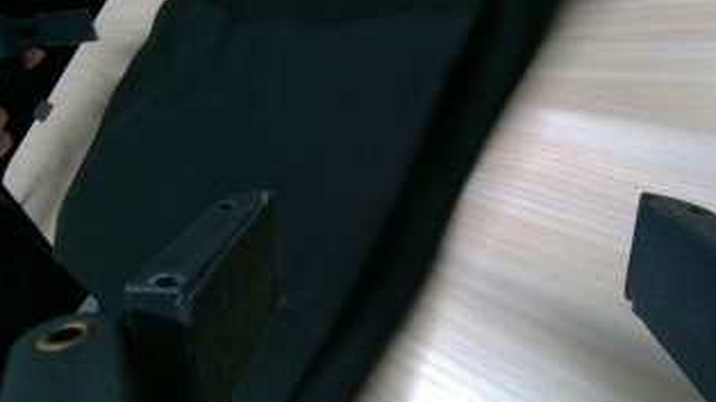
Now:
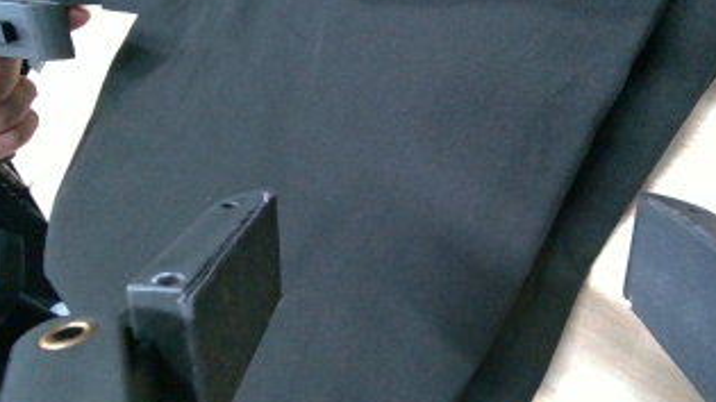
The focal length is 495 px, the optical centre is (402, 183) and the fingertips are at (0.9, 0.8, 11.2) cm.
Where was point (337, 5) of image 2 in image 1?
[291, 32]
